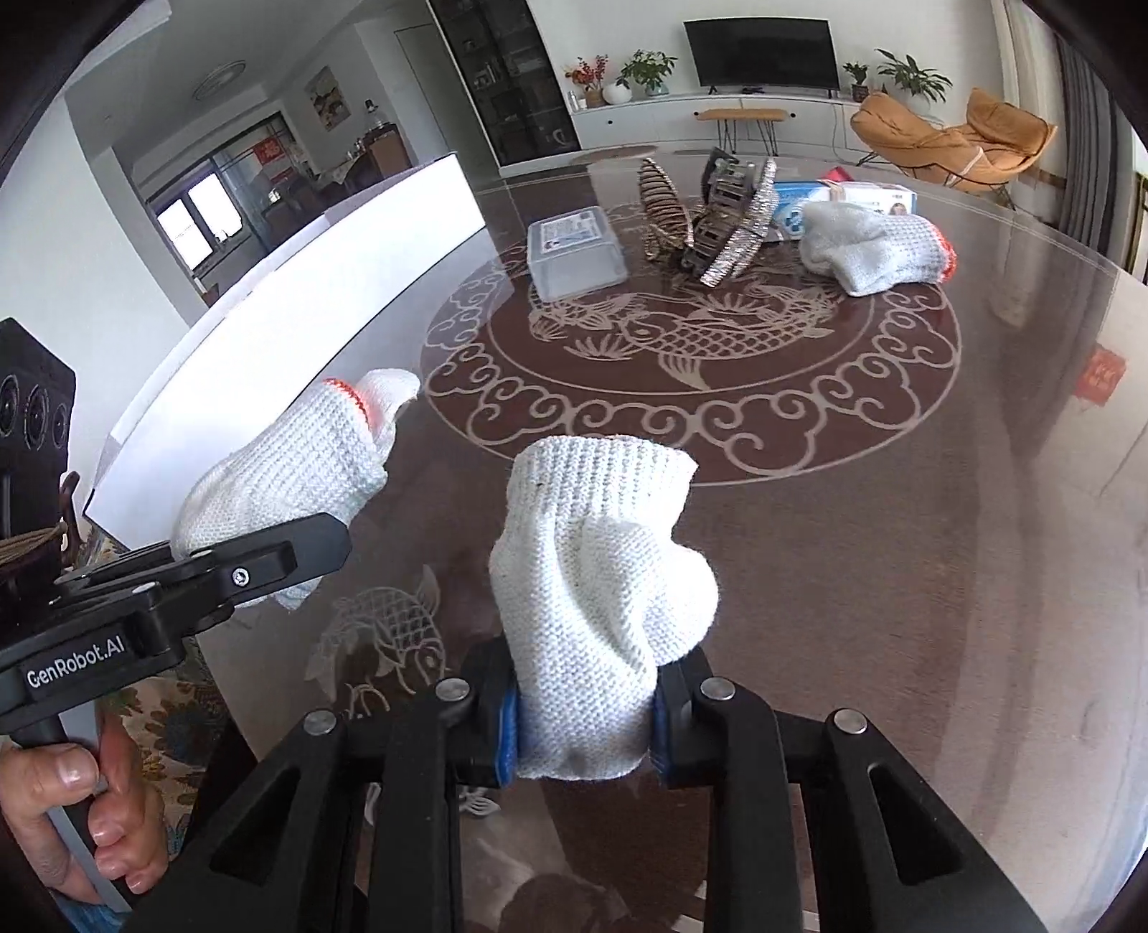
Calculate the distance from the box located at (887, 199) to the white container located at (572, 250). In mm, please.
The Euclidean distance from the box located at (887, 199) to the white container located at (572, 250) measures 234 mm.
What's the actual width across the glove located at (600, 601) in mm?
Width-wise, the glove located at (600, 601) comes in at 46 mm.
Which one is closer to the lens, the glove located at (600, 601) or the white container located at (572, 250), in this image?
Between the glove located at (600, 601) and the white container located at (572, 250), the one closer to the camera is the glove.
